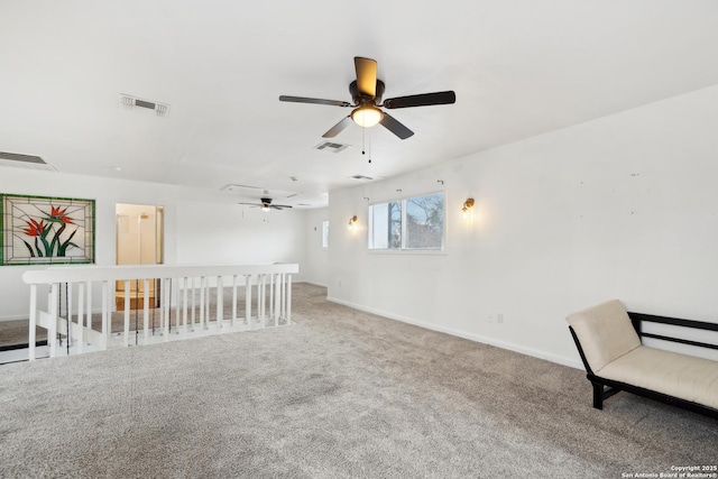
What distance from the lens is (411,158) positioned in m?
4.69

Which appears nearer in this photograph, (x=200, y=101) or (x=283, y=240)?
(x=200, y=101)

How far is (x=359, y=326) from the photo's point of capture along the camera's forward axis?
5074mm

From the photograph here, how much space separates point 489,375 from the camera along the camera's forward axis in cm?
320

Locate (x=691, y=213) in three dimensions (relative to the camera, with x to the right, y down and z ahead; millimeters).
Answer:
(2827, -219, 2750)

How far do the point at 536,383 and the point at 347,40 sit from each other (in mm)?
3277

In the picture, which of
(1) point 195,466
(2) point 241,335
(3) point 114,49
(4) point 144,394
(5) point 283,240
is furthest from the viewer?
(5) point 283,240

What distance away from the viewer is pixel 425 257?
5.18 m

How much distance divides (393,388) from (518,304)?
2018 mm

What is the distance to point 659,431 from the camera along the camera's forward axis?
2.23 metres

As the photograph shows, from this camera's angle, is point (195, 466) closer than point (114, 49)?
Yes

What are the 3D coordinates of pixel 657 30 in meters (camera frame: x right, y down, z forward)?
(1.82, -1.27, 1.97)

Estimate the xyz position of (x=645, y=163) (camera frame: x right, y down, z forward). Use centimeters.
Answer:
(265, -71, 299)

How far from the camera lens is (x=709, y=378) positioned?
85.5 inches

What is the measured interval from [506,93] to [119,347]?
16.9 feet

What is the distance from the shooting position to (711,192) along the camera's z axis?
2660mm

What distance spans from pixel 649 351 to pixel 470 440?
1861 mm

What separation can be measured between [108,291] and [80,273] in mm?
349

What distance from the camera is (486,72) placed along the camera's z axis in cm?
244

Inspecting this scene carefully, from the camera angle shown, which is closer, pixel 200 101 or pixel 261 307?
pixel 200 101

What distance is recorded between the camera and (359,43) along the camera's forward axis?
83.0 inches

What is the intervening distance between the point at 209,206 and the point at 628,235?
31.2 ft

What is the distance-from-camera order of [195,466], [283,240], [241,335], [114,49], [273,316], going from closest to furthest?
1. [195,466]
2. [114,49]
3. [241,335]
4. [273,316]
5. [283,240]
